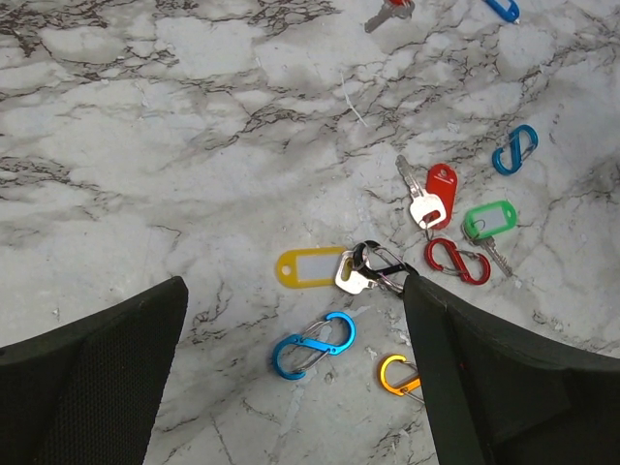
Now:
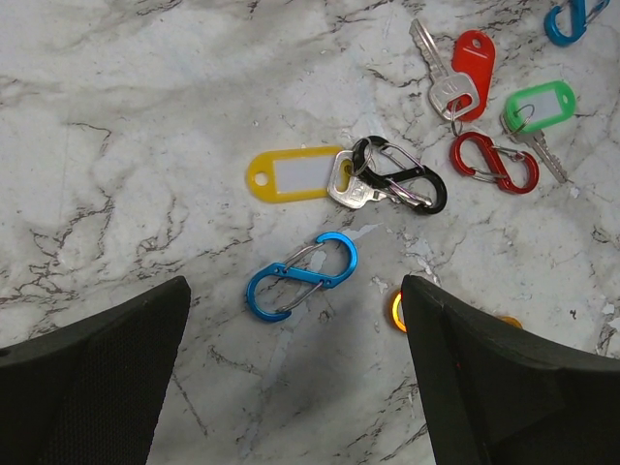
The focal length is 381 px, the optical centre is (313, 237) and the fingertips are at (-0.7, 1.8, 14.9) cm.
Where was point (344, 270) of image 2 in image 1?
[345, 341]
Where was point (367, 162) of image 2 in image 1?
[364, 260]
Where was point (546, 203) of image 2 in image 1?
[497, 292]
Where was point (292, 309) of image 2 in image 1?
[305, 370]
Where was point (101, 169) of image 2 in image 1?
[171, 259]
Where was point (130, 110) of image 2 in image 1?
[195, 217]
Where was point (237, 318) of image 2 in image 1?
[264, 376]
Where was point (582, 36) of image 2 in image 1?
[520, 168]
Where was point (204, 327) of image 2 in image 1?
[239, 383]
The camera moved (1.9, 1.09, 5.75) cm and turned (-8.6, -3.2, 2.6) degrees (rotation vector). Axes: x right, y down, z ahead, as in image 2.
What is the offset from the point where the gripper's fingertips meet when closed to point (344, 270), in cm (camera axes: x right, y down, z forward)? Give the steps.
Match in image 1: (345, 341)
Lens distortion: small
Without the rotation = (345, 341) rotated by (8.6, 3.2, -2.6) degrees = (369, 280)
Disparity in x = 369 - 344 = 25 px
Pixels from centre = 369 - 313 = 56 px
Depth = (focal length × move right - pixels from centre × move ahead) / disparity = (381 × 1.9 - 56 × 5.75) / 25 = (723.9 - 322) / 25 = 401.9 / 25 = 16.1 cm
Right of the camera = (x - centre x) × depth / focal length = (344 - 313) × 16.1 / 381 = 1.3 cm
Down from the camera = (y - centre y) × depth / focal length = (270 - 237) × 16.1 / 381 = 1.4 cm
From the fingertips = (right, down, depth) - fingertips = (1.3, 1.4, 16.1) - (-0.7, 1.8, 14.9) = (2.0, -0.4, 1.2) cm
Between the fingers? maybe
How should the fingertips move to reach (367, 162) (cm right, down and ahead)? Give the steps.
Match in image 1: (364, 260)
Lens distortion: small
Without the rotation = (364, 260) rotated by (8.6, 3.2, -2.6) degrees = (386, 200)
Disparity in y = 200 - 162 = 38 px
Pixels from centre = 200 - 237 = -37 px
Depth = (focal length × move down - pixels from centre × move ahead) / disparity = (381 × 1.09 - (-37) × 5.75) / 38 = (415.29 - (-212.75)) / 38 = 628.04 / 38 = 16.5 cm
Right of the camera = (x - centre x) × depth / focal length = (367 - 313) × 16.5 / 381 = 2.3 cm
Down from the camera = (y - centre y) × depth / focal length = (162 - 237) × 16.5 / 381 = -3.2 cm
From the fingertips = (right, down, depth) - fingertips = (2.3, -3.2, 16.5) - (-0.7, 1.8, 14.9) = (3.0, -5.0, 1.6) cm
Between the fingers? no
